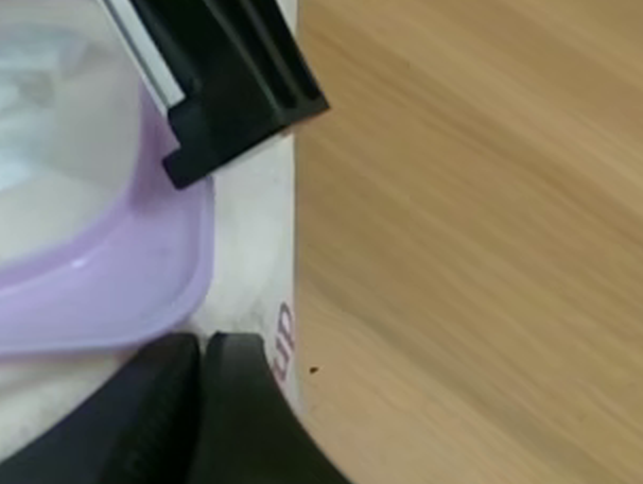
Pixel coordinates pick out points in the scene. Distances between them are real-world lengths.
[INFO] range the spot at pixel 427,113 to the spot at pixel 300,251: 9.0 cm
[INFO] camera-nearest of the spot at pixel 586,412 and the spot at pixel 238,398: The spot at pixel 238,398
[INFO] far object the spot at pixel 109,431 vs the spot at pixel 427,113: The spot at pixel 427,113
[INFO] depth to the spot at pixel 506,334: 24.1 cm
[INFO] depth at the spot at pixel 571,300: 25.9 cm
